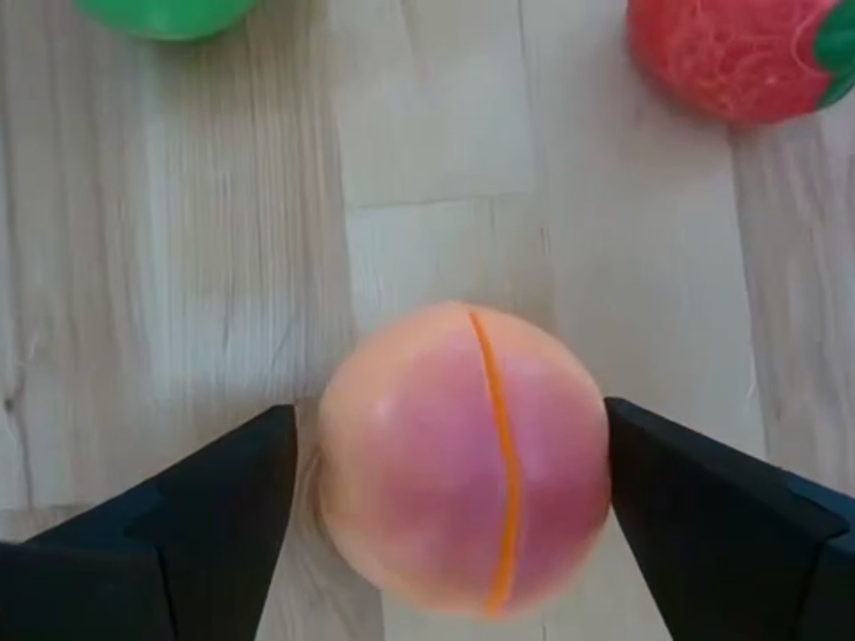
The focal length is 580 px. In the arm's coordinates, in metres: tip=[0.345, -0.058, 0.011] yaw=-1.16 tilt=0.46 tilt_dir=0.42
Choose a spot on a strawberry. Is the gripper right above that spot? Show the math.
Strawberry: pixel (741, 56)
Where the gripper would land: (443, 427)
Offset right in the picture ≈ 0.056 m
Offset up in the picture ≈ 0.067 m
Picture right, in the arm's axes = (cos(yaw), sin(yaw)) = (cos(-1.16), sin(-1.16)) = (0.399, -0.917)
Picture up, in the arm's axes = (-sin(yaw), cos(yaw)) = (0.917, 0.399)
Move = offset right * picture right + offset up * picture up = 0.056 * (0.399, -0.917) + 0.067 * (0.917, 0.399) = (0.084, -0.025) m
New position = tip + move = (0.345, -0.058) + (0.084, -0.025) = (0.429, -0.083) m
Length of the move = sqrt(0.084^2 + (-0.025)^2) = 0.088 m
Lined up (within 0.02 m)? 0.088 >= 0.02, so no
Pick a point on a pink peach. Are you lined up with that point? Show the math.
Pink peach: pixel (460, 462)
Where the gripper would land: (443, 427)
Offset right in the picture ≈ 0.002 m
Offset up in the picture ≈ -0.005 m
Picture right, in the arm's axes = (cos(yaw), sin(yaw)) = (cos(-1.16), sin(-1.16)) = (0.399, -0.917)
Picture up, in the arm's axes = (-sin(yaw), cos(yaw)) = (0.917, 0.399)
Move = offset right * picture right + offset up * picture up = 0.002 * (0.399, -0.917) + (-0.005) * (0.917, 0.399) = (-0.004, -0.004) m
New position = tip + move = (0.345, -0.058) + (-0.004, -0.004) = (0.341, -0.062) m
Length of the move = sqrt((-0.004)^2 + (-0.004)^2) = 0.006 m
Lined up (within 0.02 m)? 0.006 < 0.02, so yes
